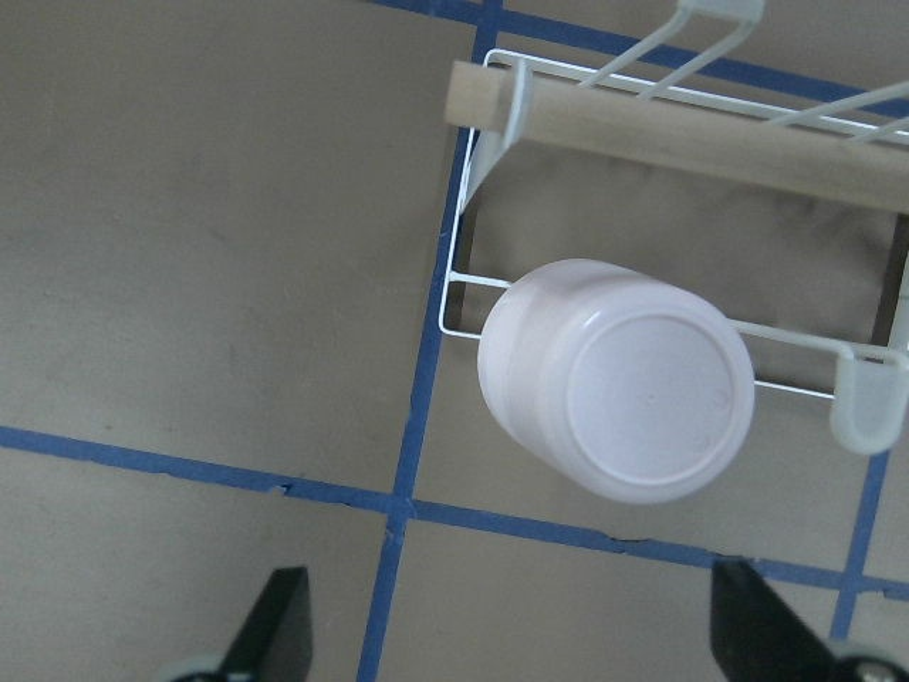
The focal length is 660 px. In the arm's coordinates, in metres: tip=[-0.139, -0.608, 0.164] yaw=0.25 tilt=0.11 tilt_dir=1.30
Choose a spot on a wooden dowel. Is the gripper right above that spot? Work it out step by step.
Wooden dowel: pixel (591, 120)
Spot straight below the gripper: (465, 451)
Gap right in the picture ≈ 0.019 m
Gap up in the picture ≈ 0.106 m
Picture right, in the arm's axes = (cos(yaw), sin(yaw)) = (cos(0.25), sin(0.25)) = (0.969, 0.247)
Picture up, in the arm's axes = (-sin(yaw), cos(yaw)) = (-0.247, 0.969)
Move = gap right · picture right + gap up · picture up = 0.019 · (0.969, 0.247) + 0.106 · (-0.247, 0.969) = (-0.008, 0.107) m
New position = tip + move = (-0.139, -0.608) + (-0.008, 0.107) = (-0.147, -0.501) m
Distance to move = √((-0.008)² + 0.107²) = 0.107 m
Lined up (within 0.02 m)? 0.107 ≥ 0.02, so no
